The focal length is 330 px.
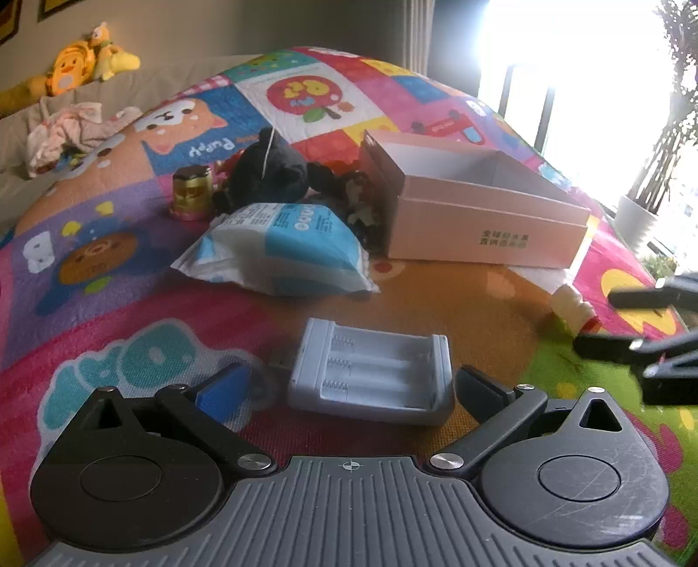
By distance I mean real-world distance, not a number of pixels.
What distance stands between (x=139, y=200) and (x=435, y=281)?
0.998 ft

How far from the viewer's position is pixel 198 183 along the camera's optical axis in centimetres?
27.0

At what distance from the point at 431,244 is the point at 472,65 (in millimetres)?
1222

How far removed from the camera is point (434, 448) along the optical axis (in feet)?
0.43

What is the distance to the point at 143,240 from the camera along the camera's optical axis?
246 millimetres

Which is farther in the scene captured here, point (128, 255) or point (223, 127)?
point (223, 127)

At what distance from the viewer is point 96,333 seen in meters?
0.16

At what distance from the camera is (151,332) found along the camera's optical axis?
16.8 cm

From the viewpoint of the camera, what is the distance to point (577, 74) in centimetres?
179.8

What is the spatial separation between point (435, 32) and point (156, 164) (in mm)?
1129

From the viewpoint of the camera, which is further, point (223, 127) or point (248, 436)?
point (223, 127)

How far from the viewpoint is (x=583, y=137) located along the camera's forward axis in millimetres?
2027

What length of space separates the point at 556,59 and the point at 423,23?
87.05 inches

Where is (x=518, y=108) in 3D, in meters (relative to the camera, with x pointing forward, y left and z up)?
(2.547, -1.649, 1.763)

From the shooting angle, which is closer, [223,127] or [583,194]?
[223,127]

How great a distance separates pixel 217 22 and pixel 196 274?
4.678ft

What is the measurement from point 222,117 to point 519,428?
0.50 meters

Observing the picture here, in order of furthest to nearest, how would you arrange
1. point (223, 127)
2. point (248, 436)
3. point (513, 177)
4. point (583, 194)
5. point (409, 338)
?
point (583, 194) > point (223, 127) > point (513, 177) > point (409, 338) > point (248, 436)

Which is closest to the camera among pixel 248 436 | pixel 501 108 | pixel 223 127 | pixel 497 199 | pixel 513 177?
pixel 248 436

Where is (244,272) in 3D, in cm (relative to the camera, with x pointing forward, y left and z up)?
(19.1, 6.4, 0.9)

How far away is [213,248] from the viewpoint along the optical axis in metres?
0.18

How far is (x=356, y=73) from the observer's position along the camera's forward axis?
1.754ft

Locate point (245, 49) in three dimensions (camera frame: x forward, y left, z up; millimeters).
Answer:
(1048, 442, 1005)
